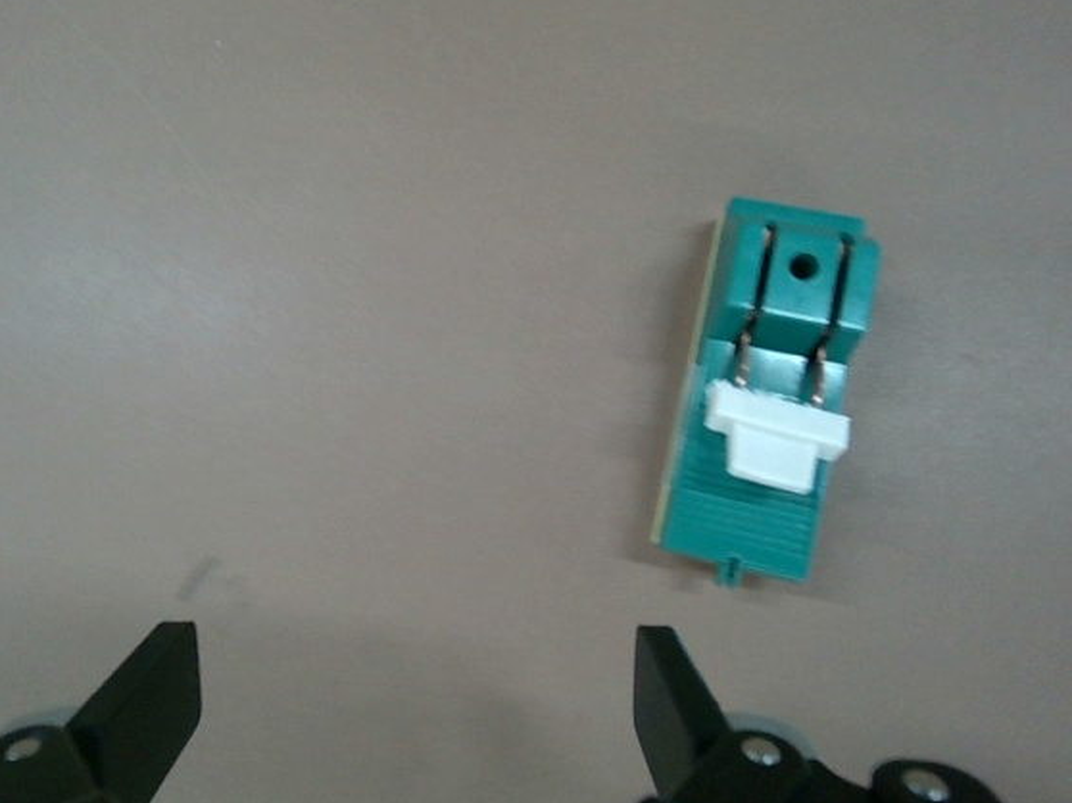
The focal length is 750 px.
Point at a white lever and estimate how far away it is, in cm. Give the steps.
Location: (779, 437)
Endpoints: (705, 421), (834, 459)
Span in pixels = sqrt((834 - 705)^2 + (459 - 421)^2) = 134 px
True span: about 3.8 cm
Depth = focal length * true span / span in pixels = 750 * 3.8 / 134 = 21.3 cm
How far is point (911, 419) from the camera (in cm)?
25.3
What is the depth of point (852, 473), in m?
0.252
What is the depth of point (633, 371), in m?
0.268
